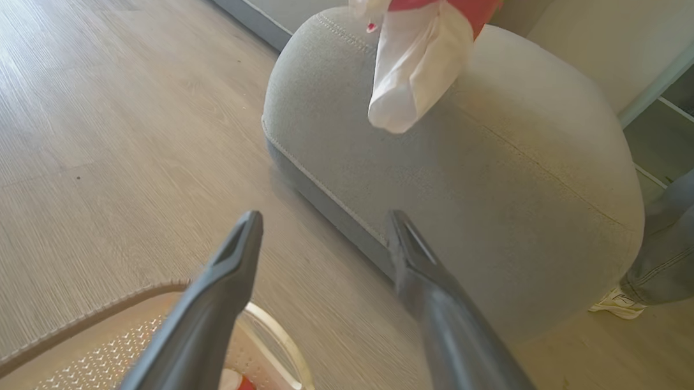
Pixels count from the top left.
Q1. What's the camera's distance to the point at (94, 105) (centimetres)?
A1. 59 centimetres

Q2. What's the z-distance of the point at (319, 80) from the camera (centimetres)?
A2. 45 centimetres

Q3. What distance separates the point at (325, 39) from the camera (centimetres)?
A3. 43 centimetres

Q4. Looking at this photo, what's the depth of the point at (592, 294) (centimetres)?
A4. 38 centimetres

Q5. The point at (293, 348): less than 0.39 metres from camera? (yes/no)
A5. yes

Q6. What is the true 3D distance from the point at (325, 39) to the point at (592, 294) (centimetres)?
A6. 47 centimetres

